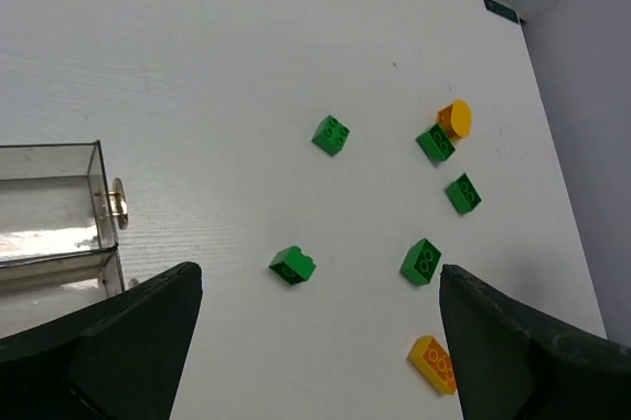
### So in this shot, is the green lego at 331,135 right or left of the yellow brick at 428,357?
left

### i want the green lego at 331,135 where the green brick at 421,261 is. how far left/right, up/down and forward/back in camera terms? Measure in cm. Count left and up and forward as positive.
(-10.7, -14.4, 2.7)

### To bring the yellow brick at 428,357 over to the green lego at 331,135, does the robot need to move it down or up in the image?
up

